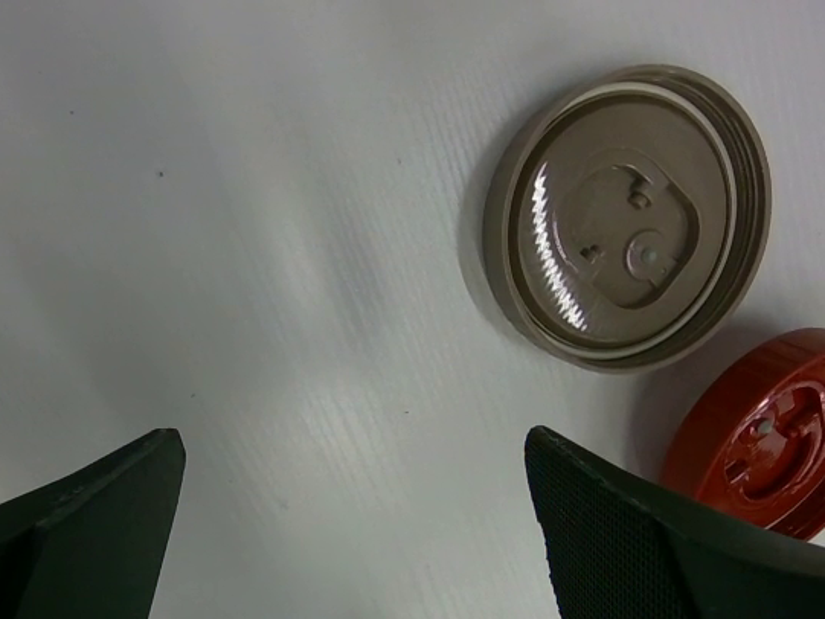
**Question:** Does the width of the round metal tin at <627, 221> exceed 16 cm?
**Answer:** No

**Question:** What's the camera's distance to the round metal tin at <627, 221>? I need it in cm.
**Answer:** 23.8 cm

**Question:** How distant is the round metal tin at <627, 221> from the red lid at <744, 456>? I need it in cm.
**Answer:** 11.6 cm

